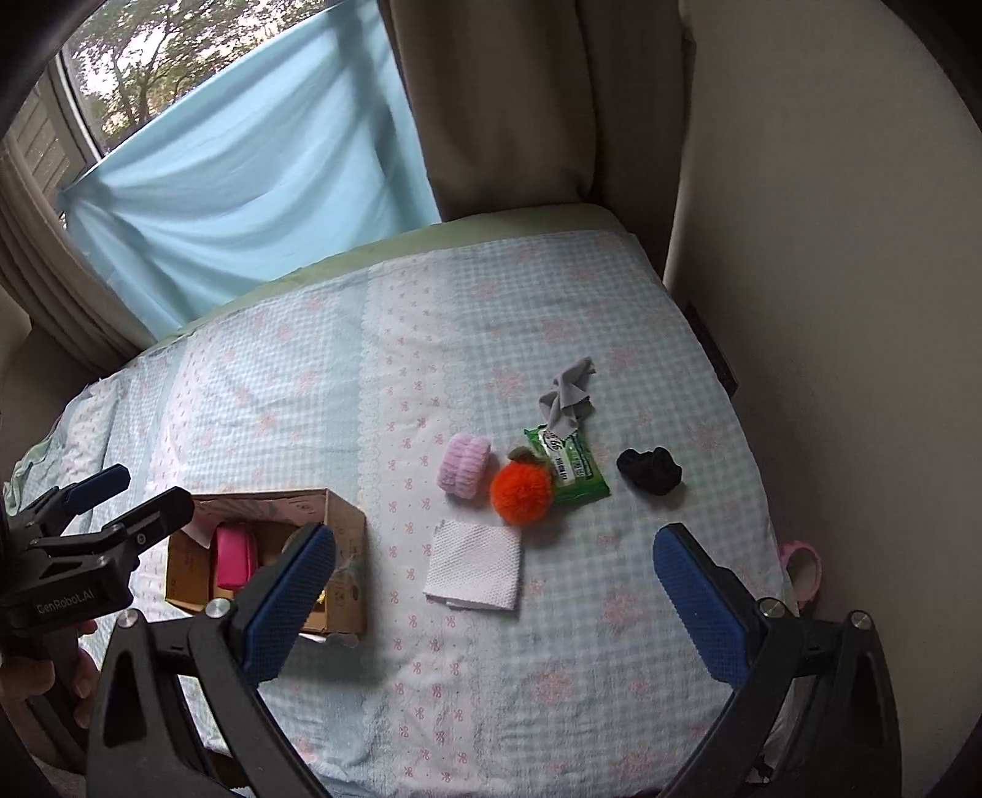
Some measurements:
To place the magenta pouch at the black scrunchie, the robot would have to move it horizontally to the right in the image.
Horizontal move in the image needed to bring the cardboard box at pixel (347, 522) to the orange pompom: right.
The answer for where the white folded cloth at pixel (476, 566) is vertically in the image relative to the grey cloth at pixel (568, 393) is down.
To reach the magenta pouch, the pink roll would have to move horizontally in the image, toward the left.
compared to the magenta pouch, the grey cloth at pixel (568, 393) is more to the right in this shot.
